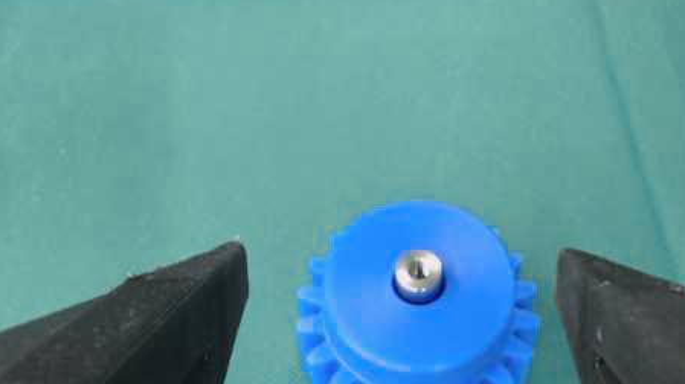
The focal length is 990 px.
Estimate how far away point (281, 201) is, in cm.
31.5
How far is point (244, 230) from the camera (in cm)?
31.0
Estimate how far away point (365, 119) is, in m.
0.332
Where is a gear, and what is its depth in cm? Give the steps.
Location: (418, 328)
Edge pixels: (298, 329), (539, 329)
Span in pixels = 539 - 298 = 241 px
Physical span: about 6.3 cm
Depth = focal length * physical span / span in pixels = 990 * 6.3 / 241 = 25.9 cm
